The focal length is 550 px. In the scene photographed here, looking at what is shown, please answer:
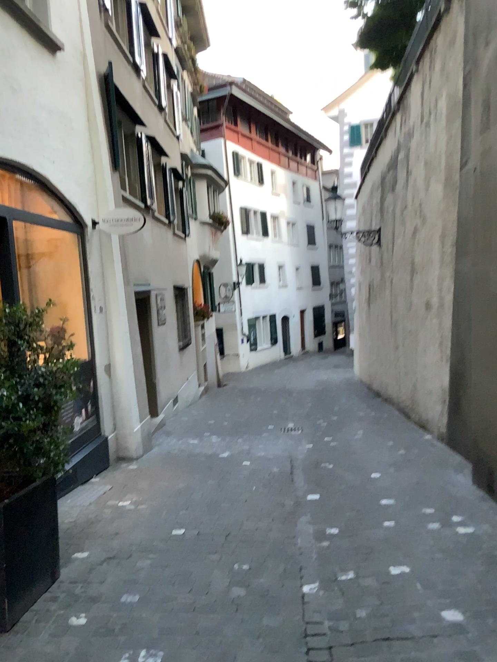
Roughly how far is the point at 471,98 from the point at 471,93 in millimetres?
41

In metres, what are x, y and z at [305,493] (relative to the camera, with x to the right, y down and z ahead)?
(0.49, 1.44, 4.63)

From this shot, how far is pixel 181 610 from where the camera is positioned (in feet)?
9.02

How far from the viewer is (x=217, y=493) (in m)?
4.72

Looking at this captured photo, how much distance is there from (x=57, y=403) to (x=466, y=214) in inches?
144

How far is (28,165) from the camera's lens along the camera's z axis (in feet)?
14.8

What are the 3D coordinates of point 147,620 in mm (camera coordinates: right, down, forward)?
(-484, 1442, 2664)

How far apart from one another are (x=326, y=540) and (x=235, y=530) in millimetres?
651

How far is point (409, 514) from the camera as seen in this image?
3982 millimetres

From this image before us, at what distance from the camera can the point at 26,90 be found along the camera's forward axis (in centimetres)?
455

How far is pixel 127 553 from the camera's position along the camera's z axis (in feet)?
11.4

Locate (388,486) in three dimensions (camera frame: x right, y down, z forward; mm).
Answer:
(1206, 1391, 4699)

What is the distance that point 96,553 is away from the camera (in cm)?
346

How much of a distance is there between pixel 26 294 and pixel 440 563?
3.54 meters

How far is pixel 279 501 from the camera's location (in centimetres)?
446

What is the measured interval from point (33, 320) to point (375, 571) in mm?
2343

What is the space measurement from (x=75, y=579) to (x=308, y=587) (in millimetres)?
1310

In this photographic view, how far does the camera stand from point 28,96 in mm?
4582
